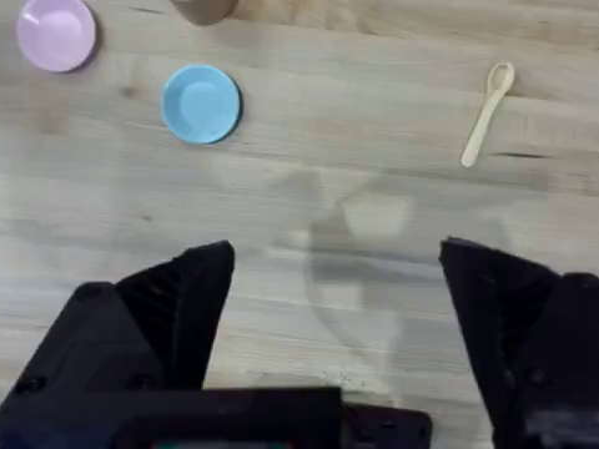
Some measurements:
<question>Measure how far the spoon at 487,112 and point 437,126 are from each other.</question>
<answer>0.051 m</answer>
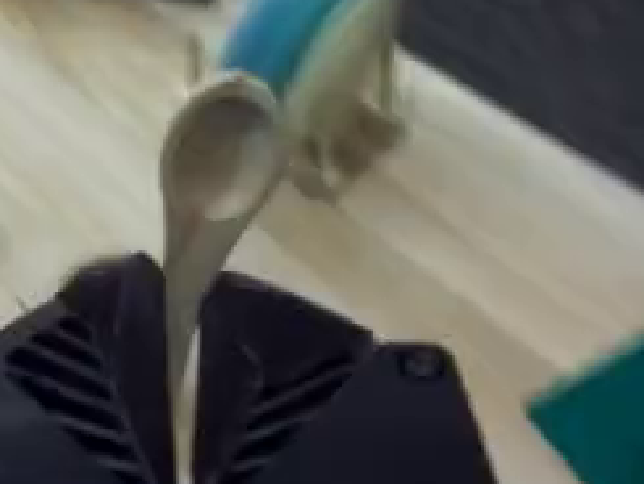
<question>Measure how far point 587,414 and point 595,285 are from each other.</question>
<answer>0.082 m</answer>
